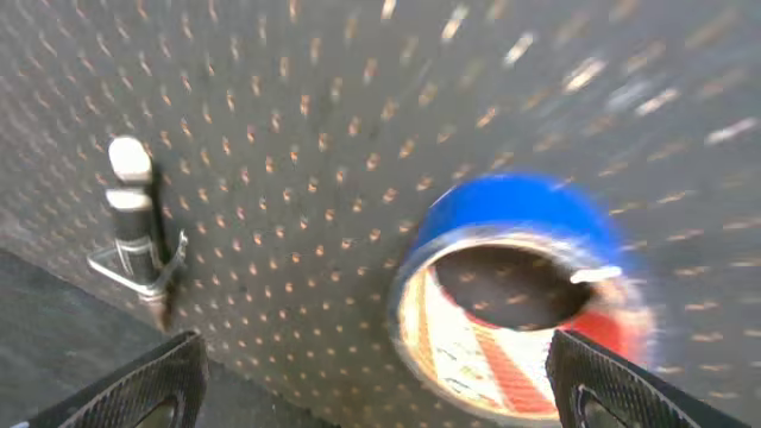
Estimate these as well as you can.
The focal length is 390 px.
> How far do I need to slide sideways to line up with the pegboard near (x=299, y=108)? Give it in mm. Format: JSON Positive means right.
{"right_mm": -40}
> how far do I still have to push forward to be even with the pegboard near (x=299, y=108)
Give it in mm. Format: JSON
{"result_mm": 113}
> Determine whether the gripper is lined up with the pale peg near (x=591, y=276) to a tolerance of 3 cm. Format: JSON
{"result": false}
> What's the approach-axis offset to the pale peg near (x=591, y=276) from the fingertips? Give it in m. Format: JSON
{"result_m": 0.031}
